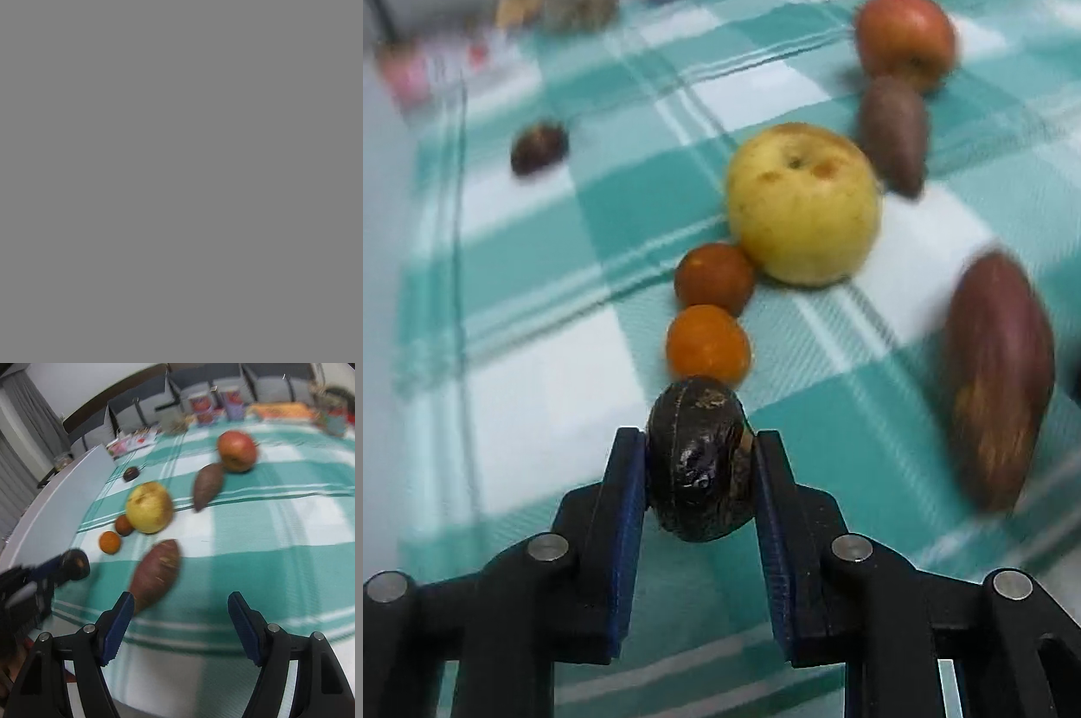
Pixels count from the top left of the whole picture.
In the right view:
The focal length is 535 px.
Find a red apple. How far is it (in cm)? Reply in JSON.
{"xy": [905, 39], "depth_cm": 25.9}
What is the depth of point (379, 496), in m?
0.18
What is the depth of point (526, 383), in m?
0.22
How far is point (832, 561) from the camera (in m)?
0.07
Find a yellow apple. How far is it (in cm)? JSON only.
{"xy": [803, 203], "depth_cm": 18.9}
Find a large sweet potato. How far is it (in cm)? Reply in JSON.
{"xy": [996, 376], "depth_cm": 14.2}
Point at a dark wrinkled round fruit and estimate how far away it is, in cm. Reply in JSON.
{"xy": [699, 469], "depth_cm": 11.6}
